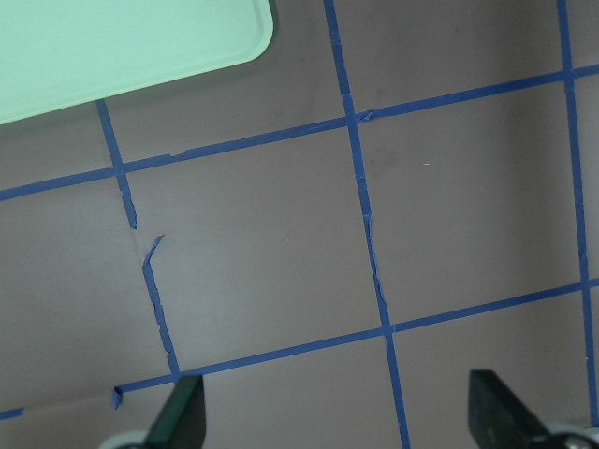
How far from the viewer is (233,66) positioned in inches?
17.07

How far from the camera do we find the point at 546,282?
502 millimetres

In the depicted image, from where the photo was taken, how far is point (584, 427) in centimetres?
54.2

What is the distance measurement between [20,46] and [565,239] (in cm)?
60.6

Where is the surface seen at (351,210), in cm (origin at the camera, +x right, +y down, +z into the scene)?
(5.5, -1.6, 47.0)

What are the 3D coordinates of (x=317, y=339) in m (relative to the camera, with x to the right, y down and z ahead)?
(0.019, 0.129, 0.494)

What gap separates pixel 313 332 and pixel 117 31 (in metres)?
0.370

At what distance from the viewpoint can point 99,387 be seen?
1.595ft

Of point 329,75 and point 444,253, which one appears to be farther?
point 444,253

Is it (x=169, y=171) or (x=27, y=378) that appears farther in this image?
(x=27, y=378)

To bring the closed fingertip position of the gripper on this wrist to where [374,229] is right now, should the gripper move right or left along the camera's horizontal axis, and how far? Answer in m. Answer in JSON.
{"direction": "right", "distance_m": 0.069}

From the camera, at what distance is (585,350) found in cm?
52.2

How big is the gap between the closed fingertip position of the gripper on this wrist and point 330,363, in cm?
35.6

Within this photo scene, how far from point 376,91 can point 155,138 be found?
231 millimetres

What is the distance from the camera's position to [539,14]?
0.445m

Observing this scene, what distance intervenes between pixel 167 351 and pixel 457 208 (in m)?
0.358

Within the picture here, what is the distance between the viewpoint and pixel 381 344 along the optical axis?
50.1cm

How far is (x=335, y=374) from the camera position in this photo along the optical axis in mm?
504

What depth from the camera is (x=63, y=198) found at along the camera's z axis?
1.461 ft

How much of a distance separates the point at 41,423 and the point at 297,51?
49.6cm

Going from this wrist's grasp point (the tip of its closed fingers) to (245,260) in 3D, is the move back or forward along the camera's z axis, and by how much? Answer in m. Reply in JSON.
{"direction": "forward", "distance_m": 0.311}

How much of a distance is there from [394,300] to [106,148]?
34.8 centimetres

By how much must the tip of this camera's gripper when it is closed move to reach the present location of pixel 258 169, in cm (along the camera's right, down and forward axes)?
(-5.6, -11.7, 29.4)

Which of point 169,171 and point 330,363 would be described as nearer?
point 169,171

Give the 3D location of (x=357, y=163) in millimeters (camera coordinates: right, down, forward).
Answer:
(59, -67, 461)
